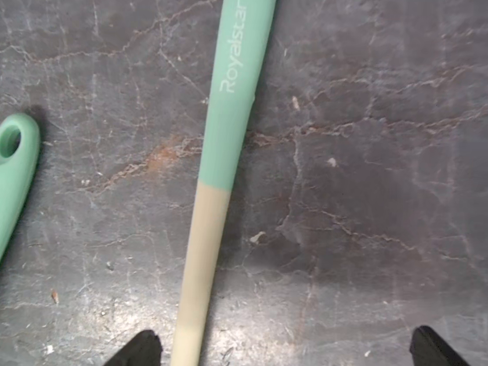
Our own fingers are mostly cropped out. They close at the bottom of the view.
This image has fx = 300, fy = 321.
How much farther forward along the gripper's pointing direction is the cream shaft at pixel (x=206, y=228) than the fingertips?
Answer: Roughly 4.0 cm.
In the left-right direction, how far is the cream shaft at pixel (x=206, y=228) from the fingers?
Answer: Best guess: 3.3 cm left.
